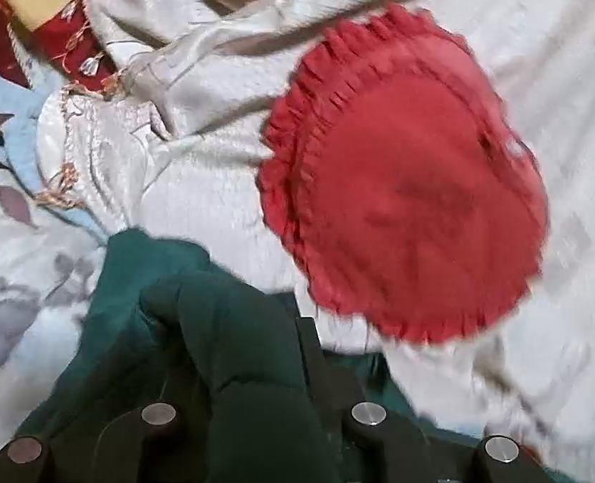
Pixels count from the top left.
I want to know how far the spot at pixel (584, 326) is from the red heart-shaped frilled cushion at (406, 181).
19.9 in
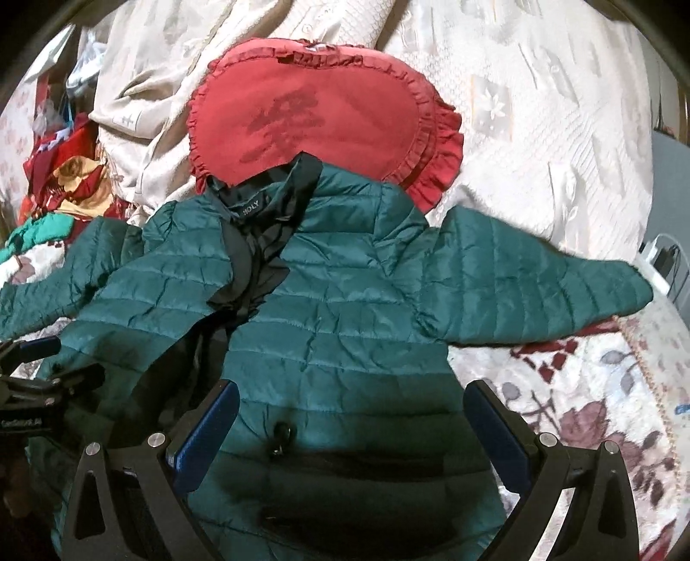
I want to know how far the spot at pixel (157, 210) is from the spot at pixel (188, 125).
6.1 in
